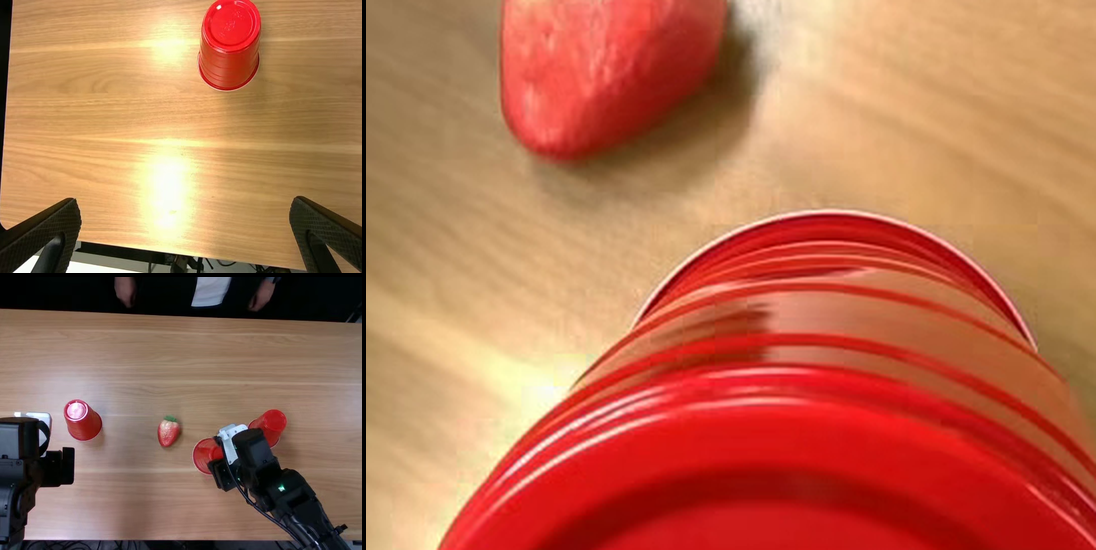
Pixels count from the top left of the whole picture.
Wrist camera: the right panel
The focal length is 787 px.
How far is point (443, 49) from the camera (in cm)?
25.7
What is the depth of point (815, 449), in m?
0.055
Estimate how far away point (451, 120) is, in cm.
25.4
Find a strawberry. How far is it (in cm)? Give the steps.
Position in the image: (609, 22)
Edges: (502, 30), (725, 30)
Size in the image = 725 - 502 = 223 px
Actual size: about 6.2 cm
Distance = focal length * actual size / size in the image = 787 * 6.2 / 223 = 21.9 cm
